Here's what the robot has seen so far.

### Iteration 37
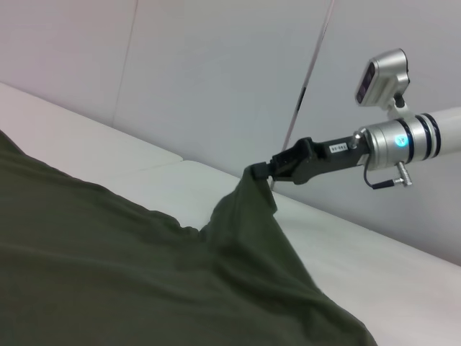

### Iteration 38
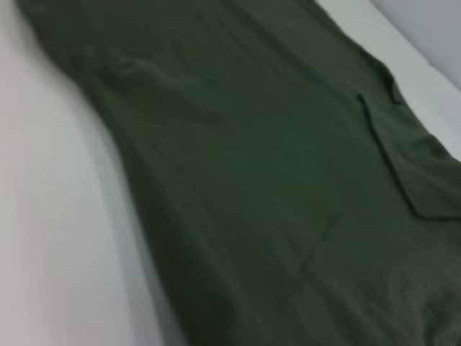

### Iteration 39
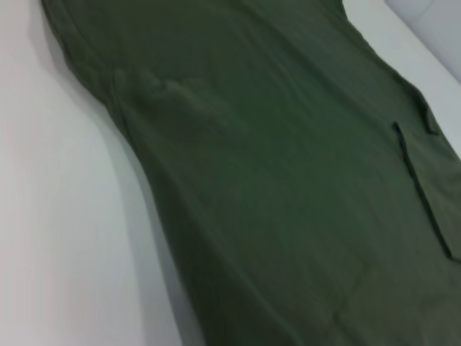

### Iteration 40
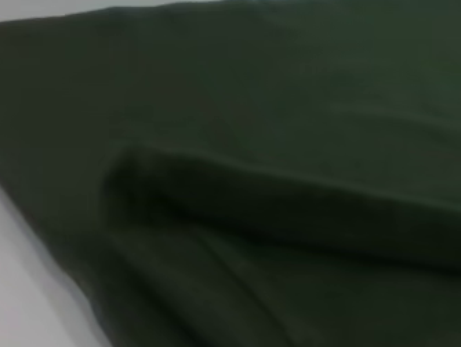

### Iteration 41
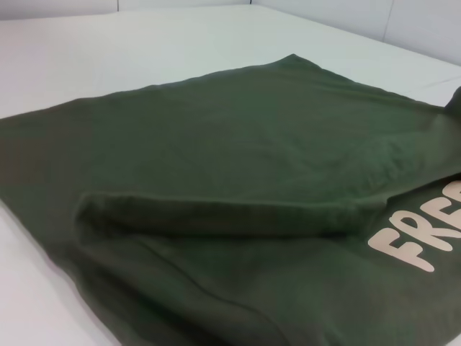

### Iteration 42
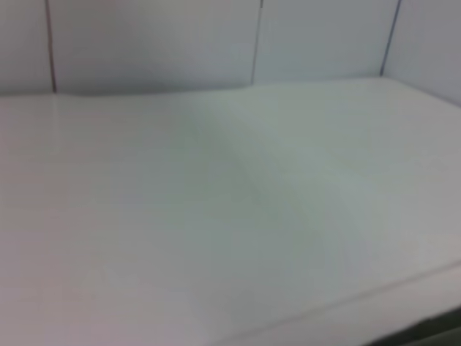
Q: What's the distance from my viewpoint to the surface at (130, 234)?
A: Around 17.8 inches
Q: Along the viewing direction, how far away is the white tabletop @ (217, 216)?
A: Around 19.5 inches
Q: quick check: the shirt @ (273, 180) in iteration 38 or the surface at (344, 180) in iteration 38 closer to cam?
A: The shirt @ (273, 180) in iteration 38
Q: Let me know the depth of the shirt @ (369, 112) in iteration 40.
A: Around 17.8 inches
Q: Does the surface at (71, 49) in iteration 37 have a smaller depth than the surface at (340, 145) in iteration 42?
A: No
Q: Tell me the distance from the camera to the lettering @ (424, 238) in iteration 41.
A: Around 12.9 inches
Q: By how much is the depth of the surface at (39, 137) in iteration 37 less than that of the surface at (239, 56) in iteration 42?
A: 6.1 inches
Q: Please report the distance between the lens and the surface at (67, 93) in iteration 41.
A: Around 20.2 inches
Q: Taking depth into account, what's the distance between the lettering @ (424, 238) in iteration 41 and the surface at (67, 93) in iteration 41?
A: Around 16.0 inches
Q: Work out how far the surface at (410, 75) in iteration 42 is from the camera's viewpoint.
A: Around 41.7 inches
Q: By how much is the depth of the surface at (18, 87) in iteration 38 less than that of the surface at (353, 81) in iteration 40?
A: 9.3 inches
